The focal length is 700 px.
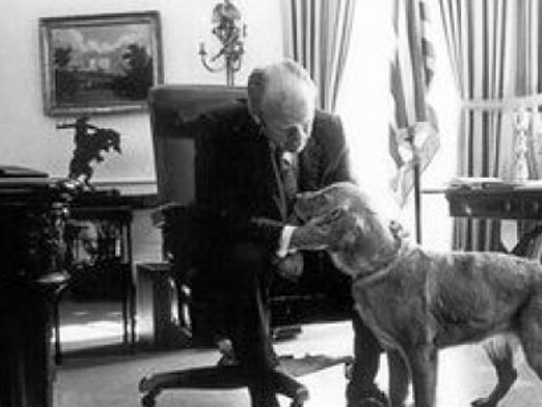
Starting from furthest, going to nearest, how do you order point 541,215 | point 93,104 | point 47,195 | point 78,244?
point 93,104 > point 78,244 > point 541,215 > point 47,195

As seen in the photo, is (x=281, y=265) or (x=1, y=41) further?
(x=1, y=41)

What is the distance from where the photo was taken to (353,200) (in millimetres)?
1981

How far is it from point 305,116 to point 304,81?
0.10m

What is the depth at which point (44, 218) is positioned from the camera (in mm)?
1563

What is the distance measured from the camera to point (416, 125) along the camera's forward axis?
12.5 ft

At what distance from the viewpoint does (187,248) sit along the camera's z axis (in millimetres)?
2396

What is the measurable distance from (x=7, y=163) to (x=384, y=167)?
2142mm

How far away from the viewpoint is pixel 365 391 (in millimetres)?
2373

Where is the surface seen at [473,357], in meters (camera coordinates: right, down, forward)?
(0.88, 0.67, 2.97)

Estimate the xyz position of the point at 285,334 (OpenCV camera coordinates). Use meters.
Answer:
(0.07, 0.63, 3.39)

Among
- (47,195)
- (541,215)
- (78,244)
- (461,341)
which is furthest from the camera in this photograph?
(78,244)

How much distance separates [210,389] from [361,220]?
37.6 inches

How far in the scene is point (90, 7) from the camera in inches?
172

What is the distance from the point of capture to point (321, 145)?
7.65ft

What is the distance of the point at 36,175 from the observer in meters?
1.75

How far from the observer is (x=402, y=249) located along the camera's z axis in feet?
6.67

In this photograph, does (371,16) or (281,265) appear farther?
(371,16)

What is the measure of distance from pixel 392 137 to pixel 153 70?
153cm

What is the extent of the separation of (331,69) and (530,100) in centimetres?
123

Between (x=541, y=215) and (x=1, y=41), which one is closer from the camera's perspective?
(x=541, y=215)

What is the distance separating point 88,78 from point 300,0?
1371mm

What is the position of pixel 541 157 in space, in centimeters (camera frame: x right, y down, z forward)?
(145, -25, 364)
